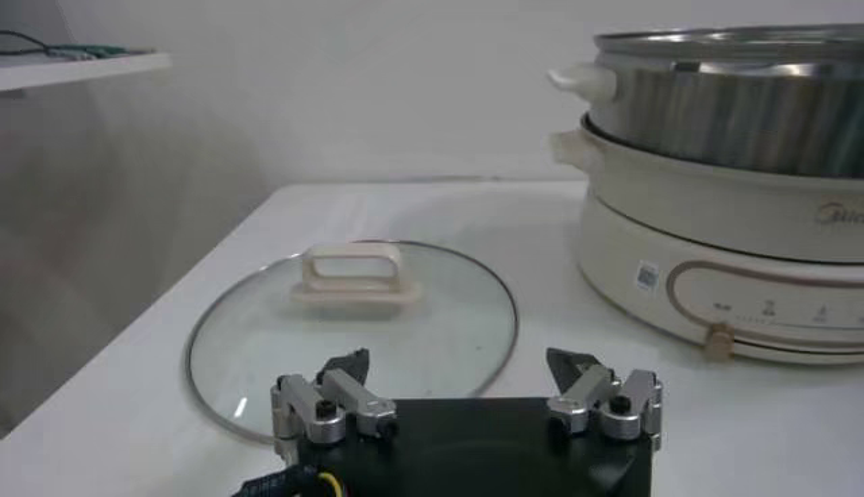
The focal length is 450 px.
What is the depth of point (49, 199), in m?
0.784
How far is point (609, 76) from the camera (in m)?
0.336
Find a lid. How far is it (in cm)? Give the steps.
Position in the image: (319, 308)
Edges: (187, 367), (511, 295)
Span in pixels = sqrt((511 - 187)^2 + (367 - 295)^2) = 332 px
Actual span ≈ 28.2 cm
Distance from the camera = focal length * actual span / span in pixels = 450 * 28.2 / 332 = 38.2 cm
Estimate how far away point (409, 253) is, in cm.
50.3
